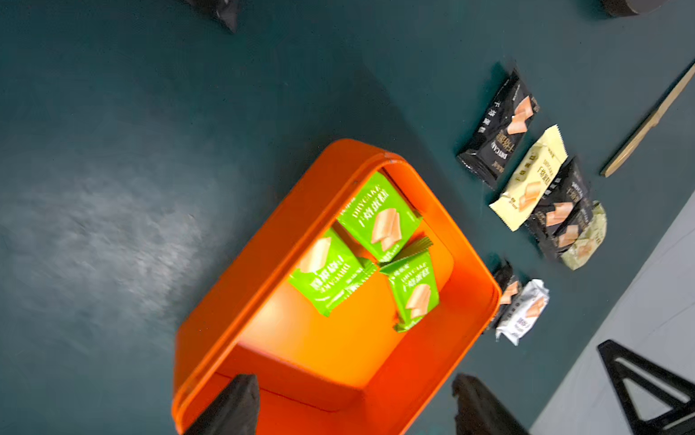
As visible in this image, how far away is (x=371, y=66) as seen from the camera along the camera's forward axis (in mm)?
196

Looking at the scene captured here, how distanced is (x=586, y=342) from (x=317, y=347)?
1.694 feet

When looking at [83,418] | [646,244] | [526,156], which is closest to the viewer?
[83,418]

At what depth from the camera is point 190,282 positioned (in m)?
0.189

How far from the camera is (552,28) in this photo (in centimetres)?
25.1

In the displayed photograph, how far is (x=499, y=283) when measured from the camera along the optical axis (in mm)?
316

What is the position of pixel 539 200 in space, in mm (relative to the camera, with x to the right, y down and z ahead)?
(192, -16, 296)

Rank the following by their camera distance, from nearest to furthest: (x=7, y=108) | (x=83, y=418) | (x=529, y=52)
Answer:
(x=7, y=108) → (x=83, y=418) → (x=529, y=52)

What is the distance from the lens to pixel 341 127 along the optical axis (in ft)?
0.655

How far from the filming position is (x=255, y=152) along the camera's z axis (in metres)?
0.182

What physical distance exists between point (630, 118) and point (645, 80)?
0.129 ft

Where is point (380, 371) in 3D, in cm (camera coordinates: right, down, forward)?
(3.2, 13.8, 28.4)

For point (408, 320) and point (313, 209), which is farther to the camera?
point (408, 320)

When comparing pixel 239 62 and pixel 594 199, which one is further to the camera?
pixel 594 199

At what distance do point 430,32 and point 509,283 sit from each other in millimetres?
245

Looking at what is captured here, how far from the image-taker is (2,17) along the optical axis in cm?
12.7

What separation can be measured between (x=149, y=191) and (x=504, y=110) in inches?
9.98

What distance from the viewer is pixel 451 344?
25.0 centimetres

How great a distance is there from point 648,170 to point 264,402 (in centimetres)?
54.6

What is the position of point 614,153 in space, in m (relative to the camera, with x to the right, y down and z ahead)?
(0.324, -0.072, 0.354)

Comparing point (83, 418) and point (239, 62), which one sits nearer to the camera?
point (239, 62)

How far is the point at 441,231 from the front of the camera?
237mm

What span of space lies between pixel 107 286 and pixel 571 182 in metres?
0.390
